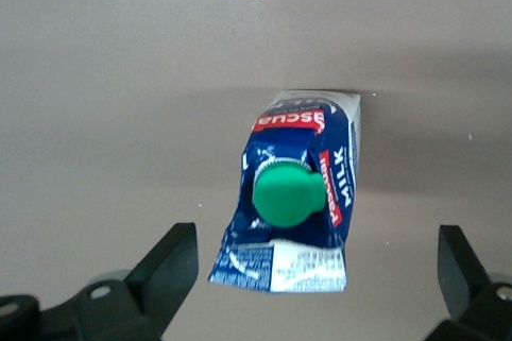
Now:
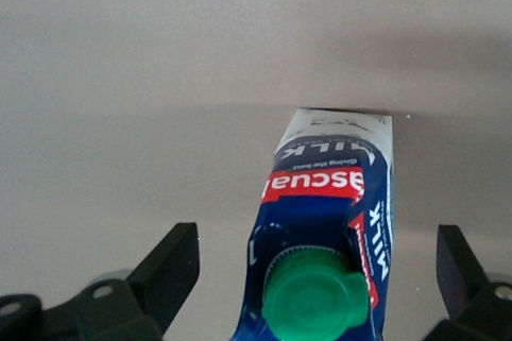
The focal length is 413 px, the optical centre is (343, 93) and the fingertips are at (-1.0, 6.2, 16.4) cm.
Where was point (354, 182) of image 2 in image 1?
[317, 118]
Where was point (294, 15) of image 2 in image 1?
[278, 12]
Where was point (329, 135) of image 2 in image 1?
[303, 97]
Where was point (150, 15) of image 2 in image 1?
[158, 15]
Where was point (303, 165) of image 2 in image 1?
[281, 111]
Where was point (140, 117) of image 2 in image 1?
[149, 102]
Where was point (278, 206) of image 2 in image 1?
[262, 134]
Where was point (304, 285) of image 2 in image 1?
[280, 180]
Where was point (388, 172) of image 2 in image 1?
[349, 126]
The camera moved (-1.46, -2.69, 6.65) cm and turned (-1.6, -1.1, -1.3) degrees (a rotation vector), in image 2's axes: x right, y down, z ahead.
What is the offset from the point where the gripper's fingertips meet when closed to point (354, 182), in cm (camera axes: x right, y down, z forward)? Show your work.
In image 1: (317, 118)
Lens distortion: small
Corrected for the turn = (317, 118) rotated by (1.6, 1.1, 1.3) degrees = (325, 106)
Disparity in y = 106 − 182 = -76 px
Pixels from centre = 106 − 93 = 13 px
Depth = (focal length × move down − pixels from centre × move ahead) ÷ disparity = (413 × (-2.69) − 13 × 6.65) ÷ (-76) = (-1110.97 − 86.45) ÷ (-76) = -1197.42 ÷ (-76) = 15.8 cm
Right of the camera = (x − centre x) × depth ÷ focal length = (354 − 343) × 15.8 ÷ 413 = 0.4 cm
Down from the camera = (y − centre y) × depth ÷ focal length = (182 − 93) × 15.8 ÷ 413 = 3.4 cm
Offset = (right, down, depth) − fingertips = (0.4, 3.4, 15.8) − (-1.0, 6.2, 16.4) = (1.4, -2.8, -0.6) cm
Between the fingers? no
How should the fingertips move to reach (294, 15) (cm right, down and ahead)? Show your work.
In image 1: (278, 12)
Lens distortion: small
Corrected for the turn = (278, 12) rotated by (1.6, 1.1, 1.3) degrees = (288, -1)
Disparity in y = -1 − 15 = -16 px
Pixels from centre = -1 − 93 = -94 px
Depth = (focal length × move down − pixels from centre × move ahead) ÷ disparity = (413 × (-2.69) − (-94) × 6.65) ÷ (-16) = (-1110.97 − (-625.1)) ÷ (-16) = -485.87 ÷ (-16) = 30.4 cm
Right of the camera = (x − centre x) × depth ÷ focal length = (294 − 343) × 30.4 ÷ 413 = -3.6 cm
Down from the camera = (y − centre y) × depth ÷ focal length = (15 − 93) × 30.4 ÷ 413 = -5.7 cm
Offset = (right, down, depth) − fingertips = (-3.6, -5.7, 30.4) − (-1.0, 6.2, 16.4) = (-2.6, -11.9, 14.0) cm
Between the fingers? no
